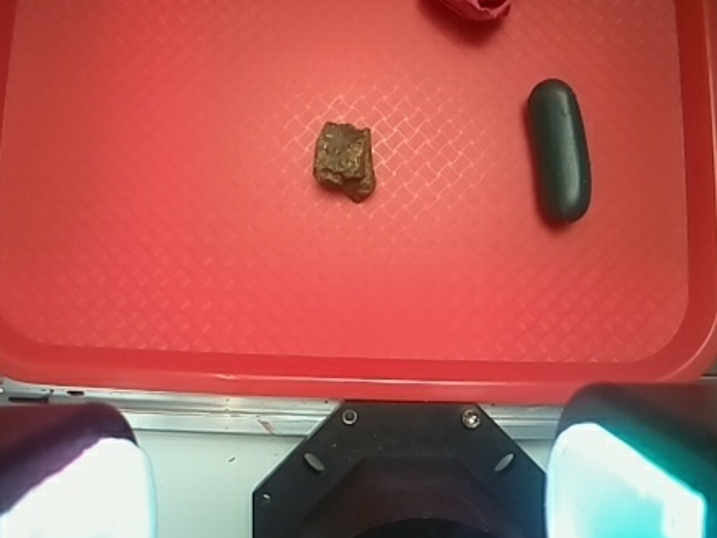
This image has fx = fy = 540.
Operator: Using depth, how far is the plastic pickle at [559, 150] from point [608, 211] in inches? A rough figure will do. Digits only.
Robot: 2
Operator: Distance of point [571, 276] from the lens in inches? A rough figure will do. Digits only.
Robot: 11
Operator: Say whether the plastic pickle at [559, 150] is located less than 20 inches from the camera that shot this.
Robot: yep
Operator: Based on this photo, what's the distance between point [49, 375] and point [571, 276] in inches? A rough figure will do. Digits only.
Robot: 11
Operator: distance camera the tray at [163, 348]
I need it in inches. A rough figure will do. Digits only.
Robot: 11
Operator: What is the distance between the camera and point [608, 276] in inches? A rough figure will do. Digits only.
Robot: 11
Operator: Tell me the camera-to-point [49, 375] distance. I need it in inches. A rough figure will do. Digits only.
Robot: 11
